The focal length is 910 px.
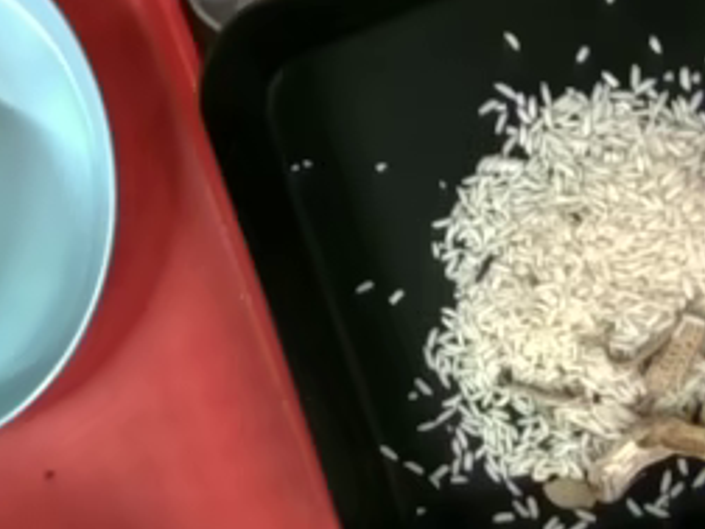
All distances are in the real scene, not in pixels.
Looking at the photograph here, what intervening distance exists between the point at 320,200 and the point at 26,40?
0.109m

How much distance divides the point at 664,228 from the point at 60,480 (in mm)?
212

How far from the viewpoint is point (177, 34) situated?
0.282 meters

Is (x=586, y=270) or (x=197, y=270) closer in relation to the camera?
(x=586, y=270)

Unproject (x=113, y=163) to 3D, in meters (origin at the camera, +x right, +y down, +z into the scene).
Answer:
(-0.073, -0.031, 0.272)

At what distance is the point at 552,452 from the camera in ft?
0.924

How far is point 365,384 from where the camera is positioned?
0.950ft

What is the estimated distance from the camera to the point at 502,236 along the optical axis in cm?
27.6

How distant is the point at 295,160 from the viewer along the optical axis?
0.939ft

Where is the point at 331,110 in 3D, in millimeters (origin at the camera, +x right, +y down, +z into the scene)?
(-7, -47, 283)

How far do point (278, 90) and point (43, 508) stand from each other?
0.167 m

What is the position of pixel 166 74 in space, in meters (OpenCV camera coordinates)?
(-0.061, -0.062, 0.290)

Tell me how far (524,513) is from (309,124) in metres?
0.136

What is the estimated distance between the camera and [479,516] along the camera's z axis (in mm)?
288

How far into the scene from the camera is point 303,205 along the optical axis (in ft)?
0.942

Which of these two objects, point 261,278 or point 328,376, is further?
point 328,376

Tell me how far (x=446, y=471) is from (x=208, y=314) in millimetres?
90

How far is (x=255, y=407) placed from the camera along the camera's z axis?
0.295 meters

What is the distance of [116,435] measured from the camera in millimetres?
304

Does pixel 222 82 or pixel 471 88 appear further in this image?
pixel 471 88

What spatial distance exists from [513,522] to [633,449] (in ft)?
0.140
